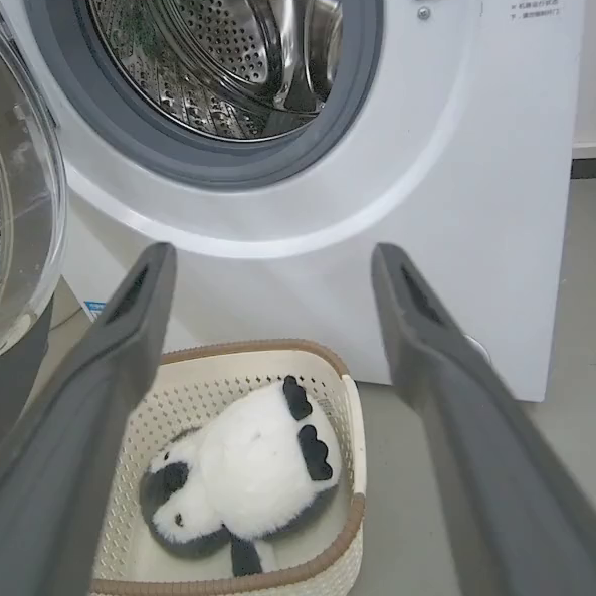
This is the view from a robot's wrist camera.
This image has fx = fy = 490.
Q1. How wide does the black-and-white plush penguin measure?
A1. 12.6 cm

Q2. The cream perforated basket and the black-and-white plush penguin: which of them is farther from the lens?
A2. The cream perforated basket

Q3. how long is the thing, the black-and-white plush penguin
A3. 20.7 cm

